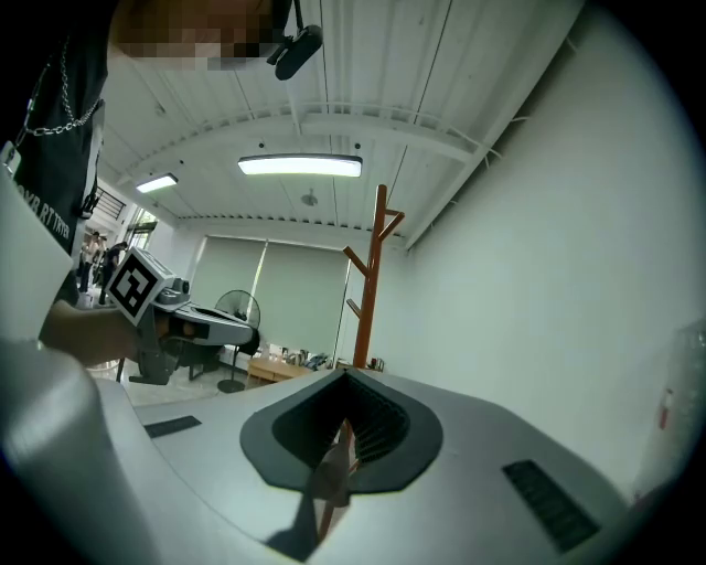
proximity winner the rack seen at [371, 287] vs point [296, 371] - The rack seen at [371, 287]
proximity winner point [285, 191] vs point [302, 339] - Point [285, 191]
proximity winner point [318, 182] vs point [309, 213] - Point [318, 182]
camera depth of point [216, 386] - 1.65 metres
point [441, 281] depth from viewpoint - 1.78 metres
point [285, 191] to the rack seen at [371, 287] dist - 2.41 metres
